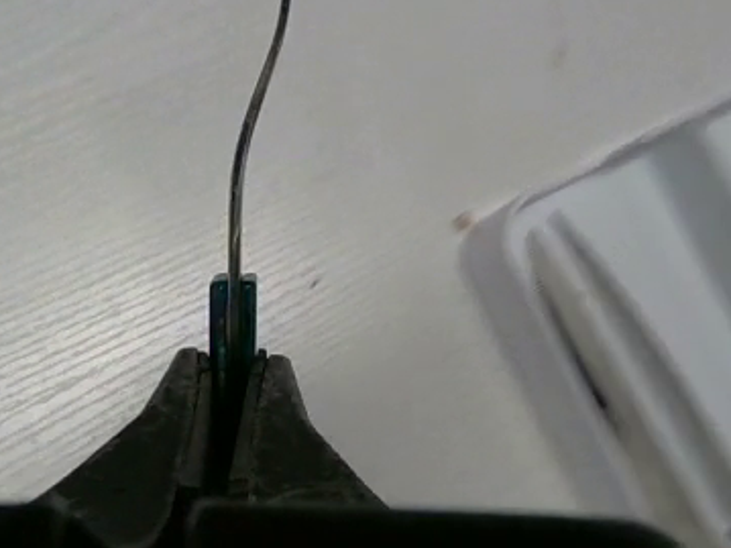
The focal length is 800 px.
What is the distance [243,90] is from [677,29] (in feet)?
0.498

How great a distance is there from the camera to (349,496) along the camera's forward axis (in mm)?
81

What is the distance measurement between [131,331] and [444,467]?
0.105 m

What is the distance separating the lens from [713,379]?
271 mm

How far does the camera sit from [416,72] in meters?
0.266

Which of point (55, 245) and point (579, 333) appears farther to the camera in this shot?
point (579, 333)

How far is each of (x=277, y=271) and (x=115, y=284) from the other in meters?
0.050

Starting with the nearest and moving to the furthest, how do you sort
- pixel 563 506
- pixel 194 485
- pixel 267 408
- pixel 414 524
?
pixel 414 524 → pixel 194 485 → pixel 267 408 → pixel 563 506

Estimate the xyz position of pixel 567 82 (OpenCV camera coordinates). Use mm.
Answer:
(66, -64, 277)

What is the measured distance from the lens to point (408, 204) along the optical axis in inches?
10.20

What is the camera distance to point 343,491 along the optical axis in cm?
8.3

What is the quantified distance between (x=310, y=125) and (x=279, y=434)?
0.170 metres

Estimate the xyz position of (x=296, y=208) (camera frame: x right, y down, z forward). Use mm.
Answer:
(-22, -20, 251)

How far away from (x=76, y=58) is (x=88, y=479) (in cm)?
19.2

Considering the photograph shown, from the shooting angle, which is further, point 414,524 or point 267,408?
point 267,408

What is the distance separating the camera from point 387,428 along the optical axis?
24.8cm

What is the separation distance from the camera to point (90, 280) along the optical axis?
23.4cm

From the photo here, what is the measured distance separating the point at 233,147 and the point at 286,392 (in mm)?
146

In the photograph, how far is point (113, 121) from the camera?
0.794ft

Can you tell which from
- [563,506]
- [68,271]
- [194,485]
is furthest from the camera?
[563,506]

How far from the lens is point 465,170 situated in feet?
0.869

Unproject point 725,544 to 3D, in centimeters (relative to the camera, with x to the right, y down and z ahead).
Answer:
(11.2, 8.5, 26.4)
